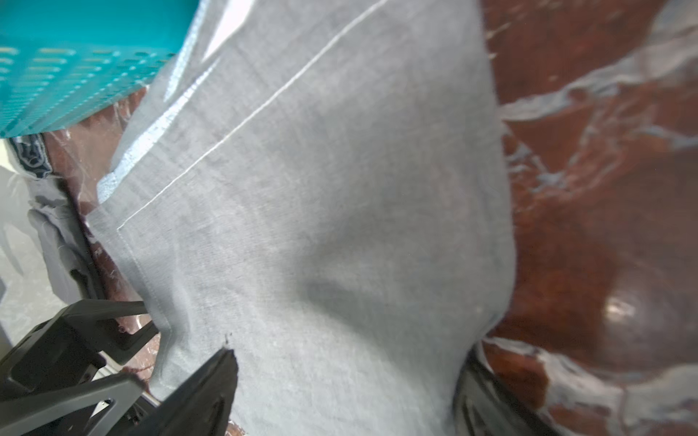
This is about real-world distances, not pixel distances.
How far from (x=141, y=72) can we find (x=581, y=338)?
203 millimetres

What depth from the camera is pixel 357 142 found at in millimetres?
83

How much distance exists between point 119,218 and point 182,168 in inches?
4.66

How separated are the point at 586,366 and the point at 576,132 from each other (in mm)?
67

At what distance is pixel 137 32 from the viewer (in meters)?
0.092

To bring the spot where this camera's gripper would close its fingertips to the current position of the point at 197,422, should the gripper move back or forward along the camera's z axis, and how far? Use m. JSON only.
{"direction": "back", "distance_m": 0.023}

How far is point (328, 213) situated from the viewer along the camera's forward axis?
98 millimetres

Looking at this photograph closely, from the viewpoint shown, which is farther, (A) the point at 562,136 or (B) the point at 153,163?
(B) the point at 153,163

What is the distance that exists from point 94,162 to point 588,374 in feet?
1.302

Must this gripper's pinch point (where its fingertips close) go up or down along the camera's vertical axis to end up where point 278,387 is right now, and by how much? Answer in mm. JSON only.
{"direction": "down", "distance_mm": 40}

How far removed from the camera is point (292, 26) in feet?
0.258

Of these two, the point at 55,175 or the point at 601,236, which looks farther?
the point at 55,175

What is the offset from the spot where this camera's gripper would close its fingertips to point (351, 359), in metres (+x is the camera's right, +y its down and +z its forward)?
(0.004, 0.011, 0.020)

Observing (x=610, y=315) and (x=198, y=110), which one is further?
(x=198, y=110)

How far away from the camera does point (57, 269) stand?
0.409 metres

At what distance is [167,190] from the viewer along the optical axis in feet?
0.464

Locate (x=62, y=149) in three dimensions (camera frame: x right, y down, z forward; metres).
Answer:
(-0.351, -0.083, 0.307)

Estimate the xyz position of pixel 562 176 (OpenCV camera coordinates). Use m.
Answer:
(0.063, -0.011, 0.069)

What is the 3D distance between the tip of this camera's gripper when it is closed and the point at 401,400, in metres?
0.033

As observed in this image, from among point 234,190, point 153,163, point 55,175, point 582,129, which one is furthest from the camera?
point 55,175

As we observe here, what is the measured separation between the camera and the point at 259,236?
0.382 ft

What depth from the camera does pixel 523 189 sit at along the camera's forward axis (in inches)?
2.93

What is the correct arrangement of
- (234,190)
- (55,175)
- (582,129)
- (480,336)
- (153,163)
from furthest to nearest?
(55,175), (153,163), (234,190), (480,336), (582,129)

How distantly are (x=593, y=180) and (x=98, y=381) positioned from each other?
0.933ft

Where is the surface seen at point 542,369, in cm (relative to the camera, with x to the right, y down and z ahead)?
(6.8, 4.8, 8.3)

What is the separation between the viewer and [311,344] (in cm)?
12.5

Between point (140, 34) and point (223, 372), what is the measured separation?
121 millimetres
